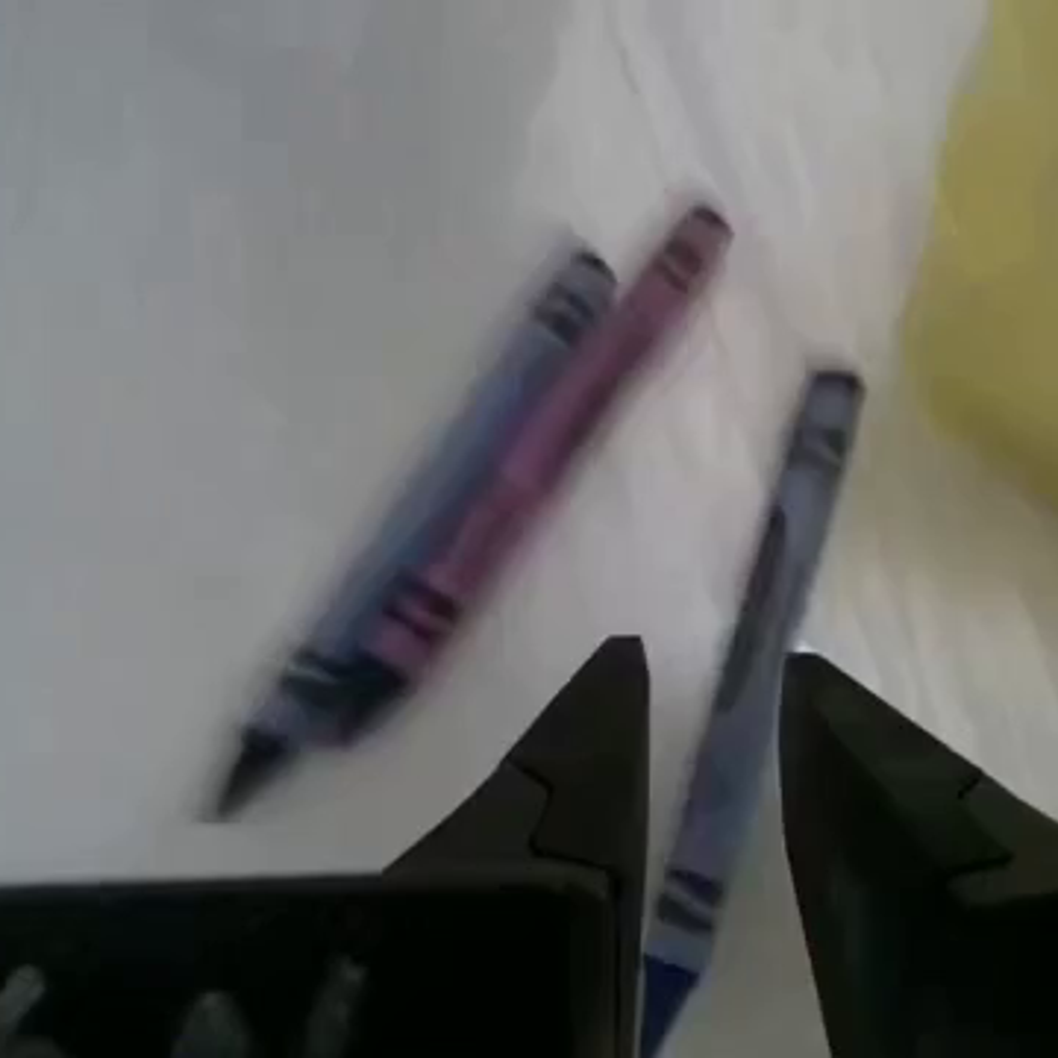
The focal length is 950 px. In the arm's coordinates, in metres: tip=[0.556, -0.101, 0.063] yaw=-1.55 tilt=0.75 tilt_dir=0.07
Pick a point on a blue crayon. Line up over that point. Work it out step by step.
Blue crayon: pixel (765, 592)
Where the gripper would land: (705, 749)
Gap right in the picture: about 0.010 m
Gap up in the picture: about 0.024 m
Picture right, in the arm's axes = (cos(yaw), sin(yaw)) = (cos(-1.55), sin(-1.55)) = (0.021, -1.000)
Picture up, in the arm's axes = (-sin(yaw), cos(yaw)) = (1.000, 0.021)
Move = gap right * picture right + gap up * picture up = 0.010 * (0.021, -1.000) + 0.024 * (1.000, 0.021) = (0.024, -0.009) m
New position = tip + move = (0.556, -0.101) + (0.024, -0.009) = (0.580, -0.110) m
Distance to move = sqrt(0.024^2 + (-0.009)^2) = 0.026 m
Already lined up (within 0.02 m)? 0.026 >= 0.02, so no
